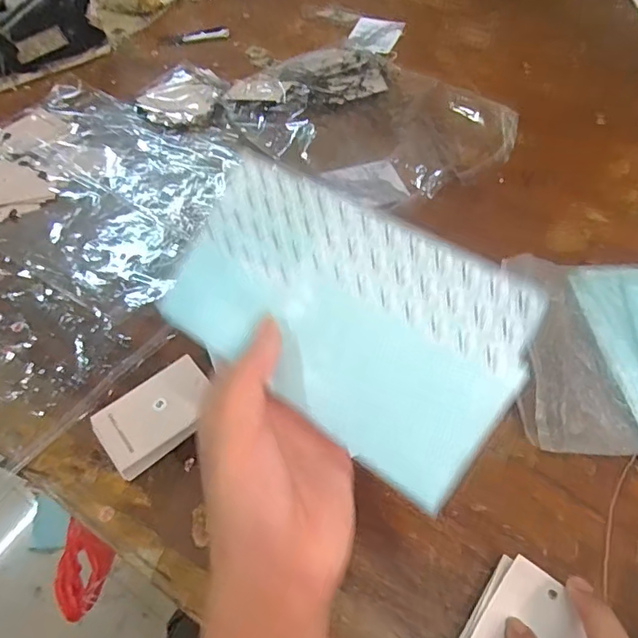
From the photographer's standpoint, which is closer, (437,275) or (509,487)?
(437,275)

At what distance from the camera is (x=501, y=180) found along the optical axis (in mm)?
518

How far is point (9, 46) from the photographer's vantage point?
642 mm

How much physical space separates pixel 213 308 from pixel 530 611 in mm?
243

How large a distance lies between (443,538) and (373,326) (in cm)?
17.9

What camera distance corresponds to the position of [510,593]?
28.6cm

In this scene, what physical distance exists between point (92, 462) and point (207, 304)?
185 millimetres

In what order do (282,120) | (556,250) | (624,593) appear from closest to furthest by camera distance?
(624,593) → (556,250) → (282,120)

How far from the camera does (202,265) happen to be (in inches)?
9.83

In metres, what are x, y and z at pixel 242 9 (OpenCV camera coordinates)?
(-0.120, -0.484, 0.781)

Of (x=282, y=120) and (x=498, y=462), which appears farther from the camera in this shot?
(x=282, y=120)

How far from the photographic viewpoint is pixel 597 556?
1.007ft

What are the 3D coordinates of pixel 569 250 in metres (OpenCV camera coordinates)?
(0.231, -0.063, 0.459)

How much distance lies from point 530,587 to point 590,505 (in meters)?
0.075

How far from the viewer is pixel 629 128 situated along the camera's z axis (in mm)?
563

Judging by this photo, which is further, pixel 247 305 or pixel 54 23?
pixel 54 23

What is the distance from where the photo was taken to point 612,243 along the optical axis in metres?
0.463

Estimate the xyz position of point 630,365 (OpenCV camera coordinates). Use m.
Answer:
(0.229, 0.034, 0.367)

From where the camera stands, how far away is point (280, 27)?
74.2 cm

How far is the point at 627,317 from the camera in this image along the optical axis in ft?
1.277

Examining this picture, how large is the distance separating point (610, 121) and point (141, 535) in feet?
2.069

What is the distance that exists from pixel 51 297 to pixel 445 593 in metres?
0.392

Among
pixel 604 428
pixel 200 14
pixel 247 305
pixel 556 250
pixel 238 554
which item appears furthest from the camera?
pixel 200 14
